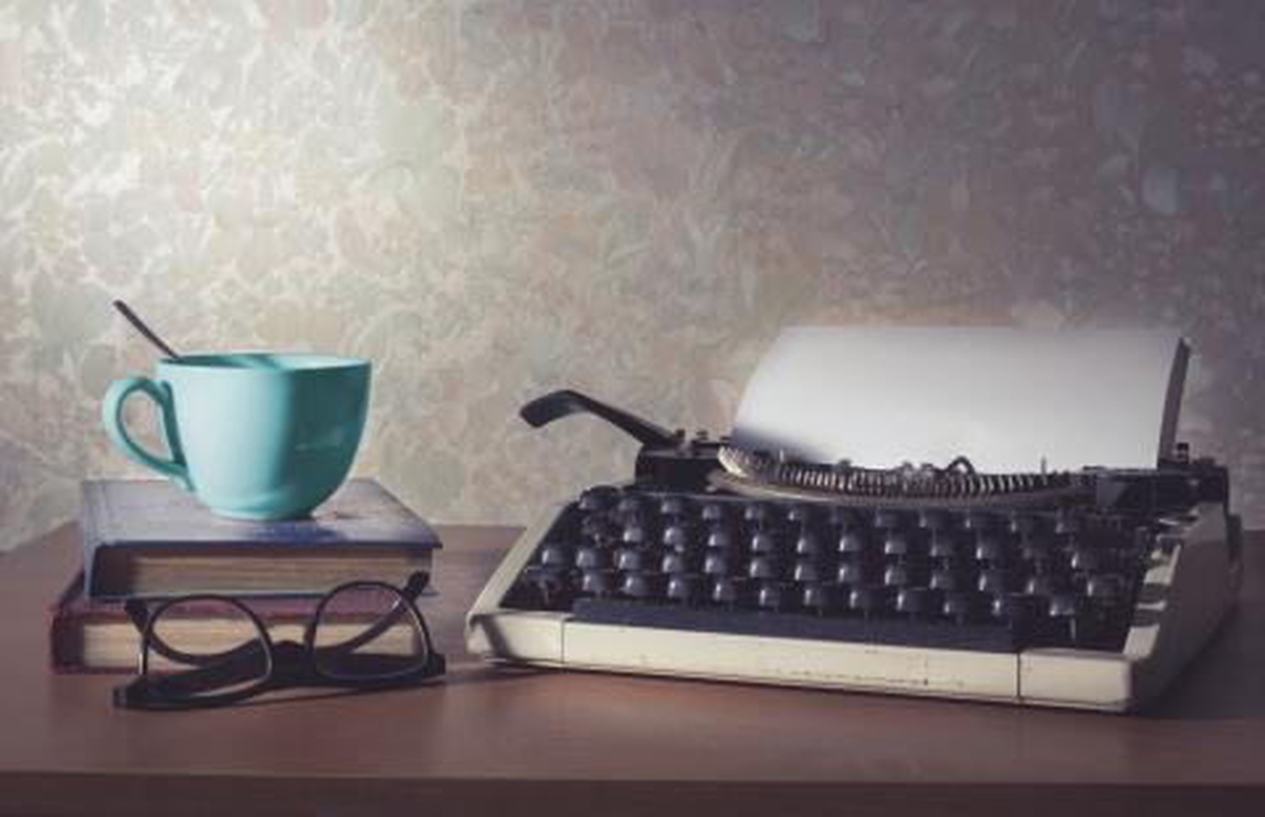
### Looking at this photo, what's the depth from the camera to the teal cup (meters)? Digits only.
1.29

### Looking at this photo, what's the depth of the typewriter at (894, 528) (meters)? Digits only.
1.21

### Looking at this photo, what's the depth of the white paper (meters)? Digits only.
1.42

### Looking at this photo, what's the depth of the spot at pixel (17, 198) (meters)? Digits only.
1.56

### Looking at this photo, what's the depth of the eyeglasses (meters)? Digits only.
1.17

